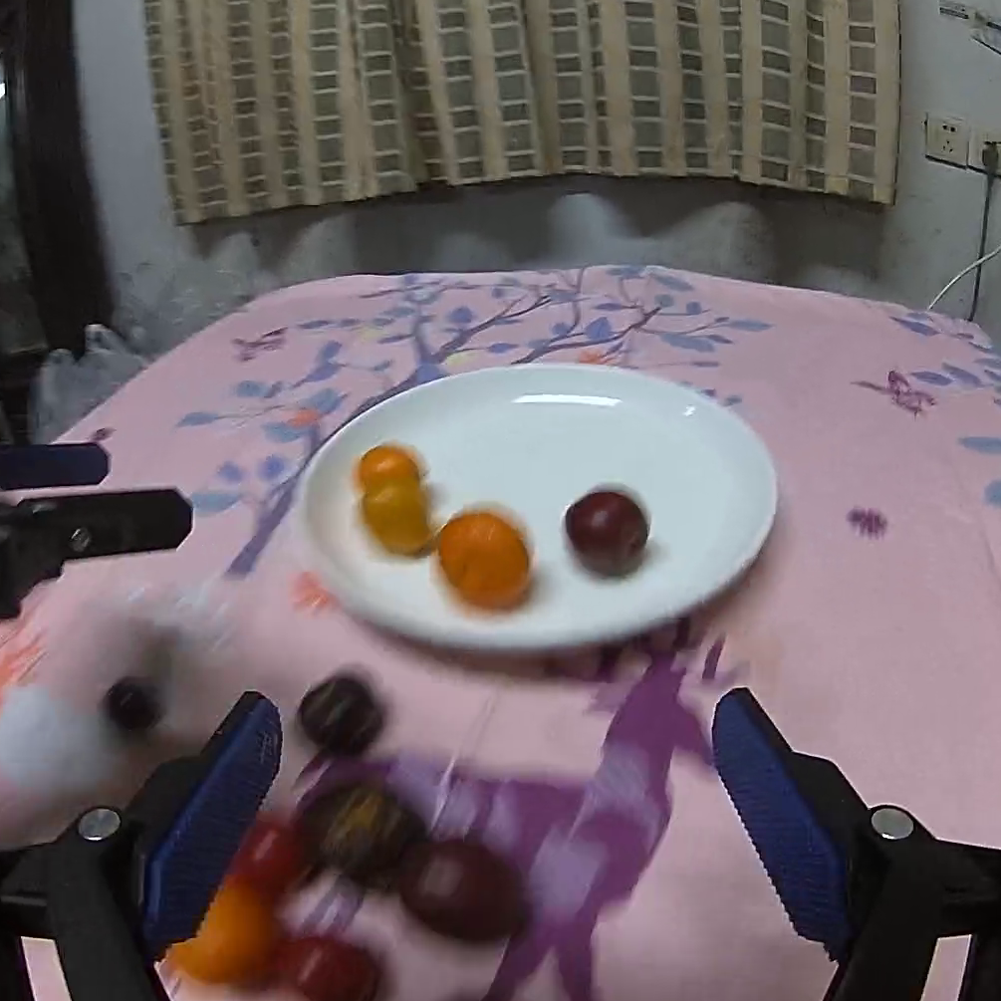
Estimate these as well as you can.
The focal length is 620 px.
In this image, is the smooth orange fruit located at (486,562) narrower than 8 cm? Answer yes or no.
Yes.
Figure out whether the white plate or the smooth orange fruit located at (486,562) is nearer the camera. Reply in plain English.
In this photo, of the smooth orange fruit located at (486,562) and the white plate, the one closer to the camera is the smooth orange fruit.
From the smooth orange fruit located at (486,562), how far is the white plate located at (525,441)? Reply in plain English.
Straight-line distance, the smooth orange fruit located at (486,562) to the white plate located at (525,441): 14.8 cm.
